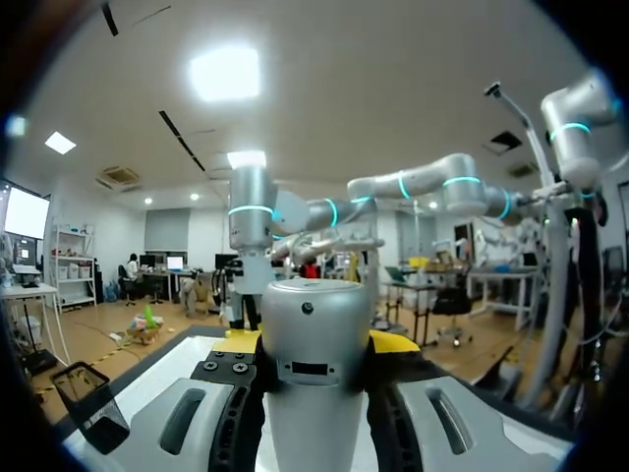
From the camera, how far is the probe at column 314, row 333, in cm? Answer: 7.2 cm, roughly.
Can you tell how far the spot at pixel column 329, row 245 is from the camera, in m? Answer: Somewhere near 1.603 m.
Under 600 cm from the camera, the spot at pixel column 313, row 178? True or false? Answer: true
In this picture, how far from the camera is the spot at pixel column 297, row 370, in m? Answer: Maybe 0.071 m.
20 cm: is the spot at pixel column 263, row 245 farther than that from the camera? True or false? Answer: true
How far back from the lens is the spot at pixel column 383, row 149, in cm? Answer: Roughly 285.8 cm.
